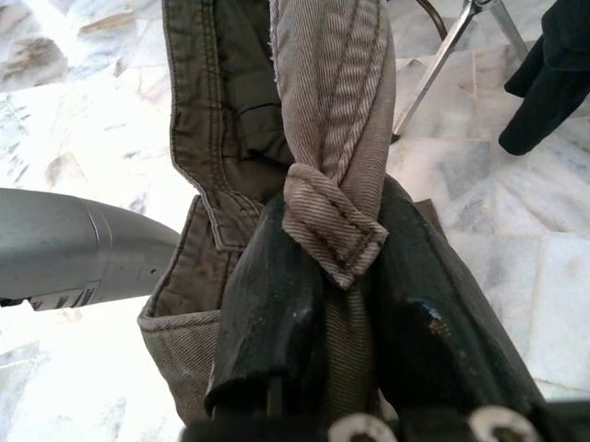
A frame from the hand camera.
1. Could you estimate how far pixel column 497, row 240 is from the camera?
0.824 m
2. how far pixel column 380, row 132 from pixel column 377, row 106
0.006 m
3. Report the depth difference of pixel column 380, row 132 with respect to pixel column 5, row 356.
-0.906 m
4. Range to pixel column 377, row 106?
0.077 m
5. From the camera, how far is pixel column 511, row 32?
0.815 m
